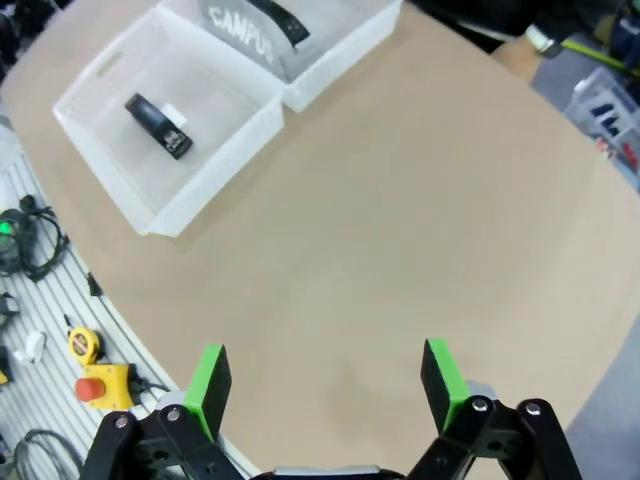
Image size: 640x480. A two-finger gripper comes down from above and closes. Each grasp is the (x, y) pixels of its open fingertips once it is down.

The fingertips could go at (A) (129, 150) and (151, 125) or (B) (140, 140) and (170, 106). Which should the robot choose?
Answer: B

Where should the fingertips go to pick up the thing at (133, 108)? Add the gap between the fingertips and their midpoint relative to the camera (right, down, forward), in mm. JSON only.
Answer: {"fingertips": [[148, 143], [175, 114]], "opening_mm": 52, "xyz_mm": [-210, -156, 431]}

